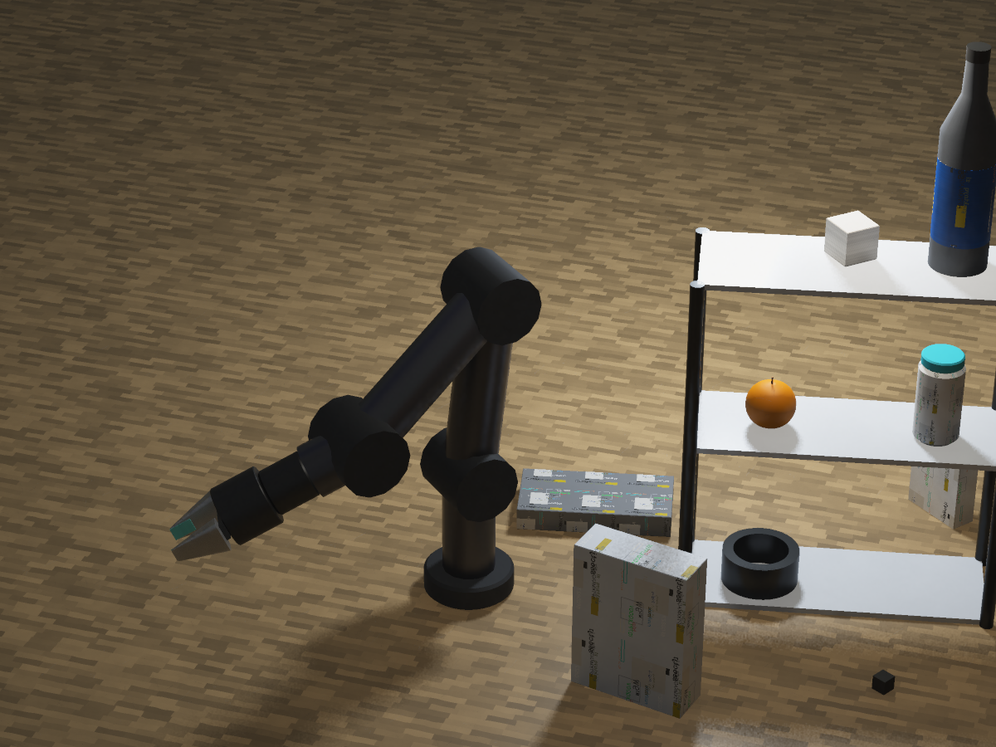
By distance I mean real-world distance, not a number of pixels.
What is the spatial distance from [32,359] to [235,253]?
1.528 ft

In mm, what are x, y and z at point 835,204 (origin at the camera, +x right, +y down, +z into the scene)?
(592, -296, 4739)

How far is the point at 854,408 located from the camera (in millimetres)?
3634

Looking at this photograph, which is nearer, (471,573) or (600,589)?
(600,589)

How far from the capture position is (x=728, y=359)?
13.969 ft

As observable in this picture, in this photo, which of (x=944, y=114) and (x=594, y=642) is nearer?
(x=594, y=642)

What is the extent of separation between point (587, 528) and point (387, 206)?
1.09m

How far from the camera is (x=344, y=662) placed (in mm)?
3553

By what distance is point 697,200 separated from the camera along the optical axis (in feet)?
15.59

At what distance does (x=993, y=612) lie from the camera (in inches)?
142.31

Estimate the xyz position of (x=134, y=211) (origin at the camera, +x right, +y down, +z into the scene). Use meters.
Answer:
(-0.634, -0.283, 4.705)

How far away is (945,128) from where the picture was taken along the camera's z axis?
3.37 meters

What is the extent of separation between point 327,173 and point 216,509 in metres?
1.54

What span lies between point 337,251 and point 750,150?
839mm

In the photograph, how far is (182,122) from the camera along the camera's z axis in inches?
197.93

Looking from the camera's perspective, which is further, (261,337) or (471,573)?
(261,337)

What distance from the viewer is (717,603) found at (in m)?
3.66
